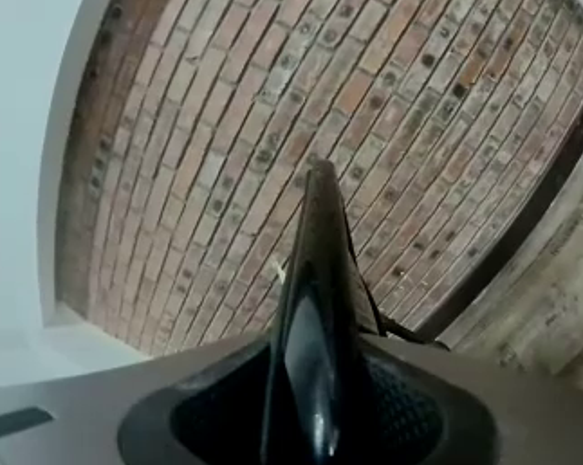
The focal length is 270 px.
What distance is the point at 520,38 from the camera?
45.6cm

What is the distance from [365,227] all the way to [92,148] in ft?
2.797

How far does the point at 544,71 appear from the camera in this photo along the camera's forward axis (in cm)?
48.0

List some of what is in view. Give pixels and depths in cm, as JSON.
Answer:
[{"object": "brick wall", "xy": [343, 40], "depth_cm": 53.0}]

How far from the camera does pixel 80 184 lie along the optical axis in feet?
2.545

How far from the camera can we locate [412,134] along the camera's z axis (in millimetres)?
610

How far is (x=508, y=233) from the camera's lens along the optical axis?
2.275ft

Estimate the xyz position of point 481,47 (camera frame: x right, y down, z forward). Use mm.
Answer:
(467, -448, 488)

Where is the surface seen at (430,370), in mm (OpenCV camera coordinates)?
(41, 42, 72)

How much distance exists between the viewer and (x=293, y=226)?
2.484 ft

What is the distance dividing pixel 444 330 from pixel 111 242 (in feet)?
3.956

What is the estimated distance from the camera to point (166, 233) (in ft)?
2.673

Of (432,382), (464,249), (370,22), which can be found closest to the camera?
(432,382)

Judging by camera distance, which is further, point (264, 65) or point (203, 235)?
point (203, 235)

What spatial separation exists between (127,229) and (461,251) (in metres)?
1.058

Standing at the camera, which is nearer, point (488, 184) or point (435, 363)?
point (435, 363)

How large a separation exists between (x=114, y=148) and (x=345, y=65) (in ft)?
2.255

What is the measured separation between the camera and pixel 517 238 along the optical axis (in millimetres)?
691
